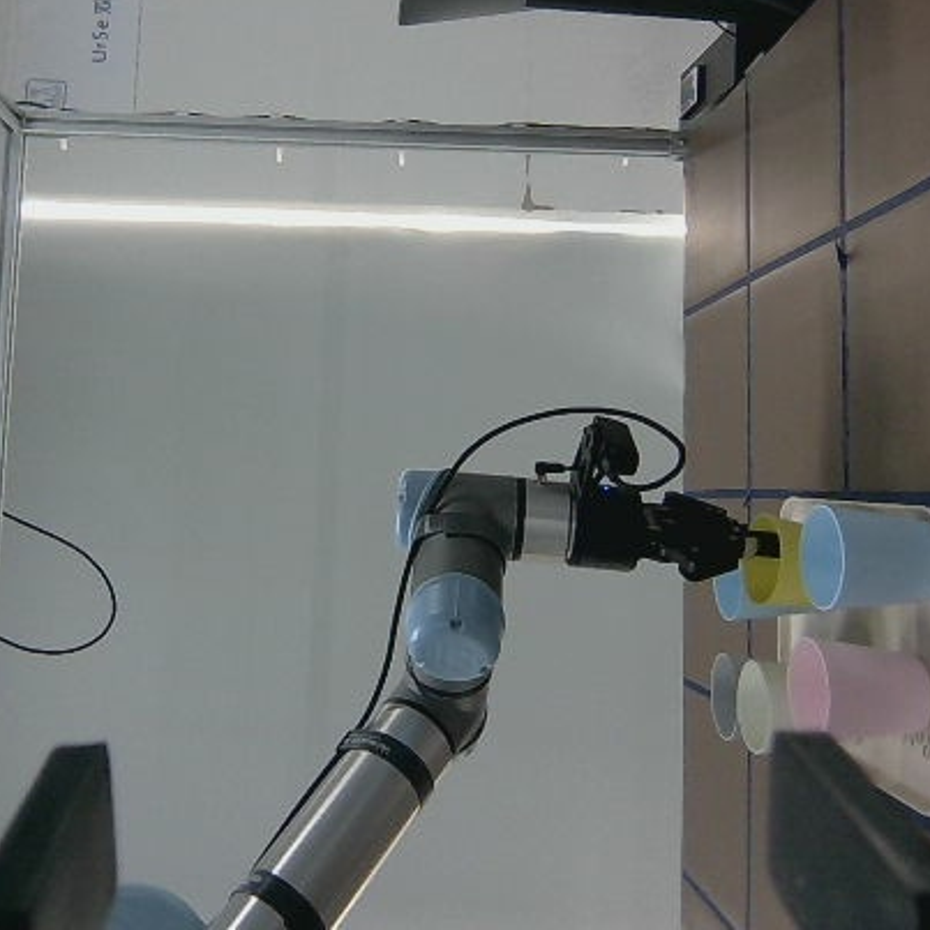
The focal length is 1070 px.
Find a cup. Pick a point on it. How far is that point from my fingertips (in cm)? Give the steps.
Where the fingertips would meet: pixel (434, 762), depth ≈ 16.0 cm
Cup: pixel (850, 688), depth ≈ 76.8 cm
Ahead = object depth - fingertip depth = 76.8 - 16.0 = 60.8 cm
Right of the fingertips ≈ 34.3 cm
Down from the fingertips ≈ 16.6 cm
Distance = √(ahead² + right² + down²) = √(60.8² + 34.3² + 16.6²) = 71.8 cm
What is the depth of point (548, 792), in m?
2.57
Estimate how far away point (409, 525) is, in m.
0.92
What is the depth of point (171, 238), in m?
2.76
